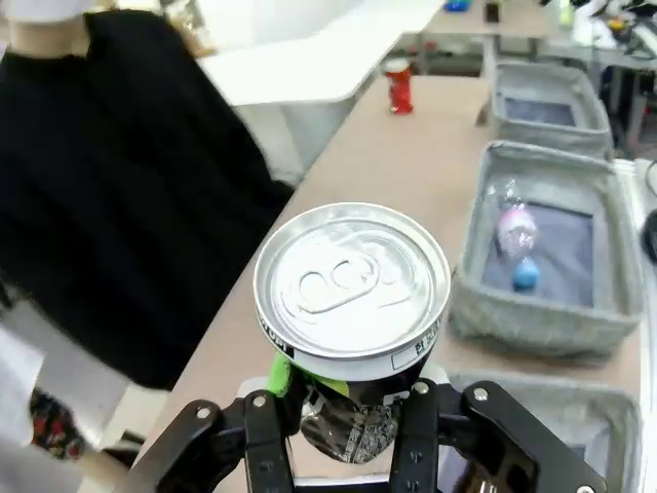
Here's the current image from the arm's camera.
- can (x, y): (351, 282)
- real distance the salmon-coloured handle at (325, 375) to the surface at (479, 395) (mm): no salmon-coloured handle in view
